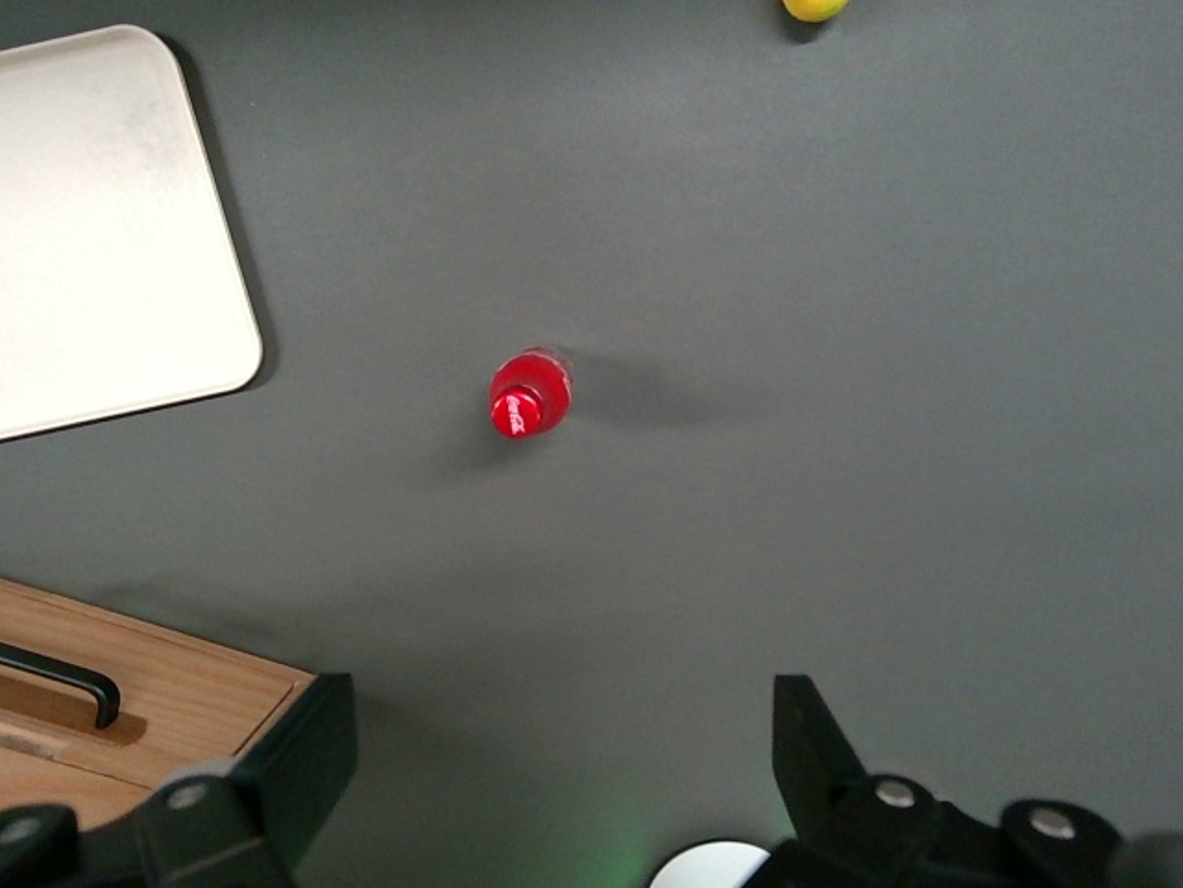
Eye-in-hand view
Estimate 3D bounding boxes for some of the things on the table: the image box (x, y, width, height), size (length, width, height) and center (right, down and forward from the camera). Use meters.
1. red bottle: [490, 348, 81, 90]; [0.044, 0.039, 0.192]; [-0.036, -0.043, 0.483] m

